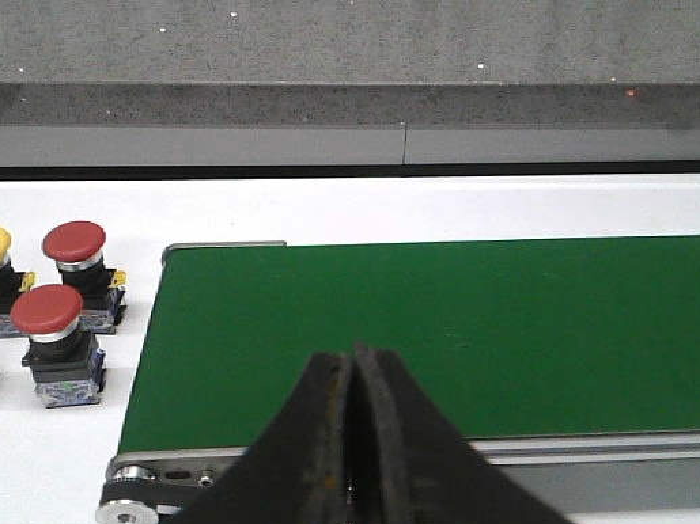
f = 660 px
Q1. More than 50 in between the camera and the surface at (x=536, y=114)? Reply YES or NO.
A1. NO.

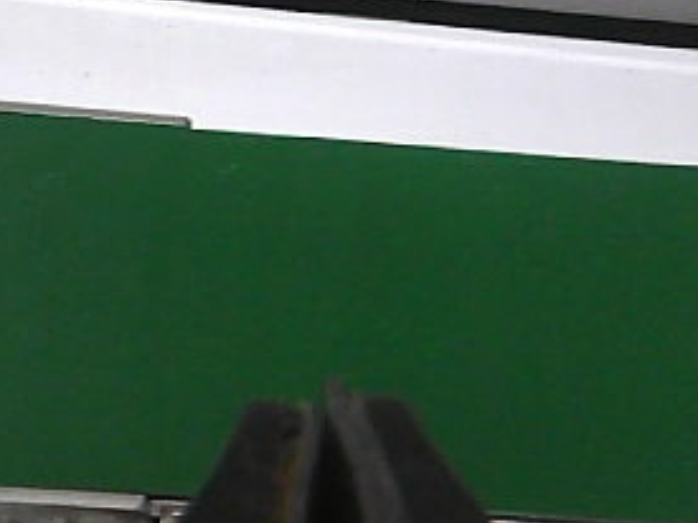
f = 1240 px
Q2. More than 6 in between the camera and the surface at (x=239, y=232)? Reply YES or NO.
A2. YES.

